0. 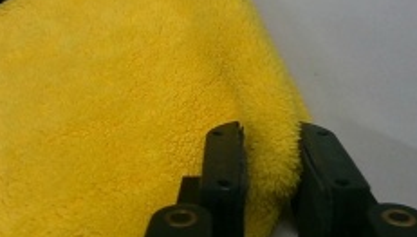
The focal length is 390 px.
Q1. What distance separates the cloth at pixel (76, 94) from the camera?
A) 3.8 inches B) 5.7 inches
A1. B) 5.7 inches

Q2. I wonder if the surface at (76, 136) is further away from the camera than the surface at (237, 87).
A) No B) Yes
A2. B) Yes

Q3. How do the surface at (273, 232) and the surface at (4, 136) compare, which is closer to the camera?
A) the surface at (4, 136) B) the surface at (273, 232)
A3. B) the surface at (273, 232)

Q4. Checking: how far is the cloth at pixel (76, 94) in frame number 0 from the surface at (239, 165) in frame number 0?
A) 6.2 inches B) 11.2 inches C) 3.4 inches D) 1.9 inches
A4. C) 3.4 inches

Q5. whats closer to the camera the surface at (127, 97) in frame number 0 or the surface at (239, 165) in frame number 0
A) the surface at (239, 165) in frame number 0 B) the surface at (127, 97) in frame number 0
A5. A) the surface at (239, 165) in frame number 0

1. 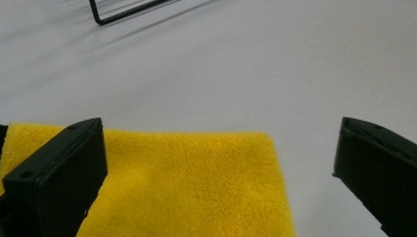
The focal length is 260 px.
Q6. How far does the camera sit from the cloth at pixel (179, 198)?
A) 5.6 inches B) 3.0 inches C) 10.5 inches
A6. A) 5.6 inches

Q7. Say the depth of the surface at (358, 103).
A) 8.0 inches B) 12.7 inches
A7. A) 8.0 inches

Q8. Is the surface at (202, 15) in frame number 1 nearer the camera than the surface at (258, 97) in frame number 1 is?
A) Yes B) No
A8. B) No

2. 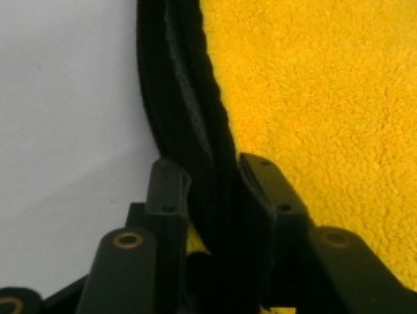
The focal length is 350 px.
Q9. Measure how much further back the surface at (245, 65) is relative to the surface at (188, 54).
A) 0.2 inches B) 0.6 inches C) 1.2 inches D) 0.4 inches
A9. C) 1.2 inches

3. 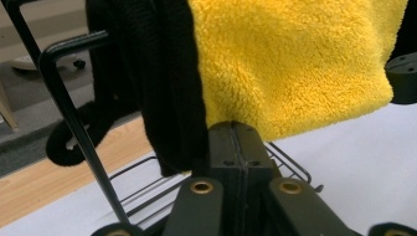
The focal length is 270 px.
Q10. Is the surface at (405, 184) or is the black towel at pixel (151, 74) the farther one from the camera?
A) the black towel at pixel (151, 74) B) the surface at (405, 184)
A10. B) the surface at (405, 184)

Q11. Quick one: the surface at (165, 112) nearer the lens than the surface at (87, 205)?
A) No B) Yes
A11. B) Yes

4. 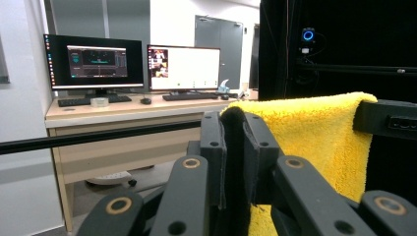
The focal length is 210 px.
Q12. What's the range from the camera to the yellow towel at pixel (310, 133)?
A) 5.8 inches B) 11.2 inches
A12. A) 5.8 inches

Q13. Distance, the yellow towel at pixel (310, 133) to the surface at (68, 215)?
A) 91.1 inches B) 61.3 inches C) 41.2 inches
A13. B) 61.3 inches

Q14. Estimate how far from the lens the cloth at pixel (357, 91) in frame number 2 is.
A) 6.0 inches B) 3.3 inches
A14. A) 6.0 inches

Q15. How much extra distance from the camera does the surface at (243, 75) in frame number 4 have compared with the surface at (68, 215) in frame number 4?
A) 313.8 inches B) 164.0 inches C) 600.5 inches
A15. B) 164.0 inches

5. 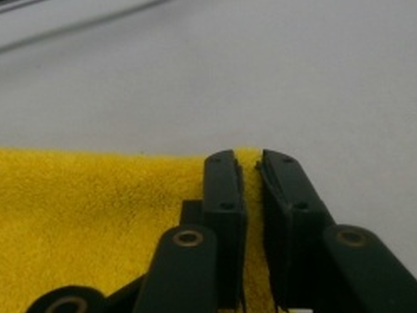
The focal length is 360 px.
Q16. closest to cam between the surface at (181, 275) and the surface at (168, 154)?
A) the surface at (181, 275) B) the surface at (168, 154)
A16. A) the surface at (181, 275)

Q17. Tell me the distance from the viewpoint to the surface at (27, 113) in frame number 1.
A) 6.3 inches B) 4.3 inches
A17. A) 6.3 inches

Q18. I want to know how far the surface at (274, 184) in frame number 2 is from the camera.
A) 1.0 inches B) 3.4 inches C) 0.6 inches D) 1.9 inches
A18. B) 3.4 inches

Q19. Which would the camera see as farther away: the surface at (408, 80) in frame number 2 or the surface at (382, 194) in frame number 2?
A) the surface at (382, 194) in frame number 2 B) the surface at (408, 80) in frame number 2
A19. B) the surface at (408, 80) in frame number 2

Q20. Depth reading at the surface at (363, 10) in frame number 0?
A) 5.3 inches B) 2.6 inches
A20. A) 5.3 inches

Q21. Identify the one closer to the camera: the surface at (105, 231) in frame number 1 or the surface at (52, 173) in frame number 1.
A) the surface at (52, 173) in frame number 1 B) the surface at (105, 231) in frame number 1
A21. A) the surface at (52, 173) in frame number 1

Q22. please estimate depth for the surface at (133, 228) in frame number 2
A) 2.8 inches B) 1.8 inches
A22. A) 2.8 inches

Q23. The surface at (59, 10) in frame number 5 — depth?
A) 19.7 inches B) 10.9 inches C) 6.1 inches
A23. C) 6.1 inches

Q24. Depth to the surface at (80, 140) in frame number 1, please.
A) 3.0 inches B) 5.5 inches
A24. A) 3.0 inches

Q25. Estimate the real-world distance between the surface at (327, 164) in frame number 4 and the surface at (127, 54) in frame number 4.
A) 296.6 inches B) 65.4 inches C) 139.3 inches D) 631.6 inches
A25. B) 65.4 inches

